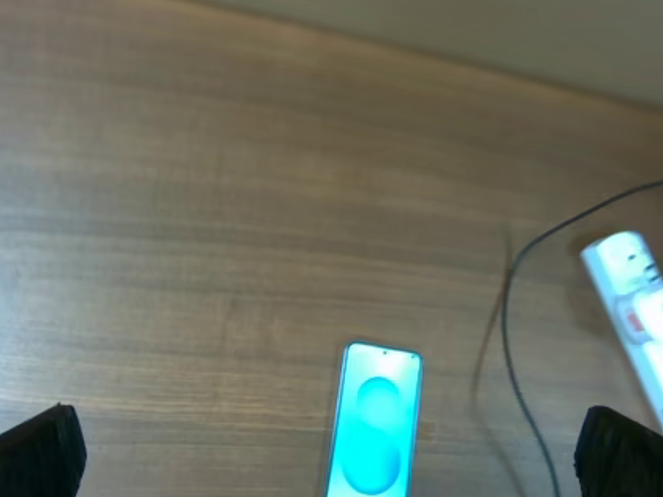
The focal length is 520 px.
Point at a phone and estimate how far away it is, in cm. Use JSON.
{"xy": [383, 369], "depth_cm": 44.5}
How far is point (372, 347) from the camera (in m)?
0.448
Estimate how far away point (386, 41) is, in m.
0.545
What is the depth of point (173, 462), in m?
0.394
